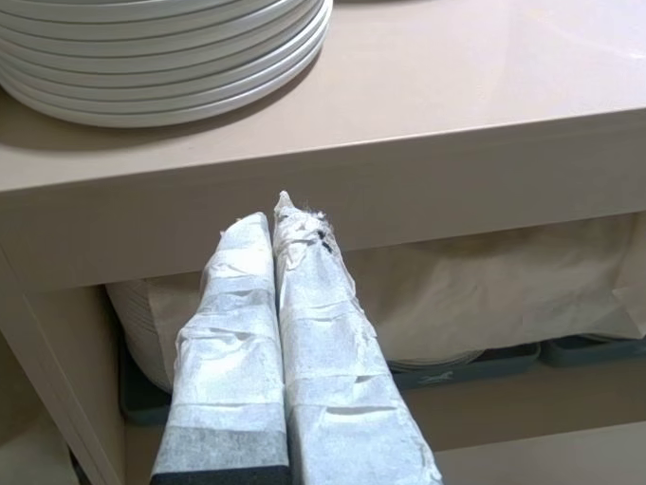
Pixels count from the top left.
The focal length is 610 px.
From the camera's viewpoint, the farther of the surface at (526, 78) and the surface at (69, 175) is the surface at (526, 78).
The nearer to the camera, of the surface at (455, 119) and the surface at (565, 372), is the surface at (455, 119).
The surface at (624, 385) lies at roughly 80.8 cm from the camera.
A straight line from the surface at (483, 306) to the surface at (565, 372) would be 21.3 cm long.
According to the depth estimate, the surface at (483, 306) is 67.4 cm from the camera.
